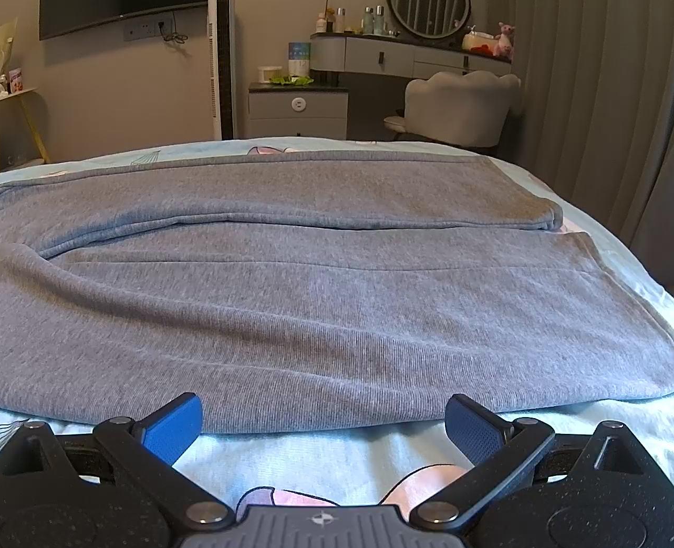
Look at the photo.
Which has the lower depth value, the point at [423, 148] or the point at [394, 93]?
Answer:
The point at [423, 148]
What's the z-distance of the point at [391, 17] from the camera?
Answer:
About 1.57 metres
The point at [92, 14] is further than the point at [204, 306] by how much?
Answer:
About 1.07 metres
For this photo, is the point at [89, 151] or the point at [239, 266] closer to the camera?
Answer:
The point at [239, 266]
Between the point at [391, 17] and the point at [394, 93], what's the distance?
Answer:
About 0.47 metres
